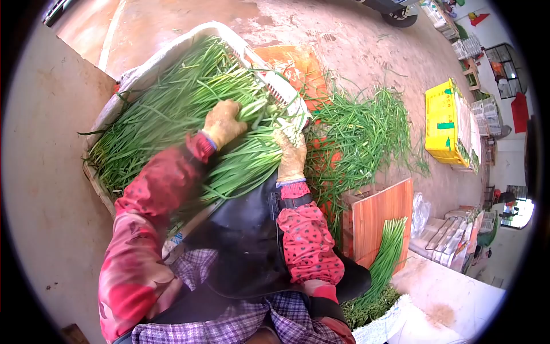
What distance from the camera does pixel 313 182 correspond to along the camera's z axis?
2.690ft

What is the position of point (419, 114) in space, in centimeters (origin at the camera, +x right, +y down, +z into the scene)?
(127.9, -40.8, 106.4)

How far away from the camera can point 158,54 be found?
14.90 inches

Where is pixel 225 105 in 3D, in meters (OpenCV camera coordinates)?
(-0.097, -0.120, 0.357)

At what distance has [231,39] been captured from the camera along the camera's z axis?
0.447m

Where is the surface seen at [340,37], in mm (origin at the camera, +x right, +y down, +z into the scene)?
(481, -856, 916)

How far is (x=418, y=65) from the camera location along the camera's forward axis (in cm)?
112.2

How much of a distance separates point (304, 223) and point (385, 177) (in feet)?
3.059

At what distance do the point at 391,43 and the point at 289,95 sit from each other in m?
1.499

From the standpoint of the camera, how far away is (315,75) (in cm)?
85.4

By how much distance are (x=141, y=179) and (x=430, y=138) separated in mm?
1754

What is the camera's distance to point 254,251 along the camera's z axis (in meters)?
0.404

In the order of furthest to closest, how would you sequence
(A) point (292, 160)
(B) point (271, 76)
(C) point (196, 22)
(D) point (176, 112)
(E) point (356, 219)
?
(C) point (196, 22) > (E) point (356, 219) > (B) point (271, 76) > (D) point (176, 112) > (A) point (292, 160)

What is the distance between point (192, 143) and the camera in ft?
1.027

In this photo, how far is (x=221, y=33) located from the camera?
0.435 m

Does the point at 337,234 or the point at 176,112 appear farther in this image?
the point at 337,234

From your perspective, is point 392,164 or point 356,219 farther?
point 392,164

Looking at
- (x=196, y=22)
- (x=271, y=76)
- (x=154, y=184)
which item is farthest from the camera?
(x=196, y=22)

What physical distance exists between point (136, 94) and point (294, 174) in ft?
1.754

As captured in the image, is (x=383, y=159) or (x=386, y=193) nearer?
(x=386, y=193)

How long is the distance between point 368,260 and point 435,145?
1.132 meters

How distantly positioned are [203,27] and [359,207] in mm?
820

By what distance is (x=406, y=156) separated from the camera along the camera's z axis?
101.7 centimetres
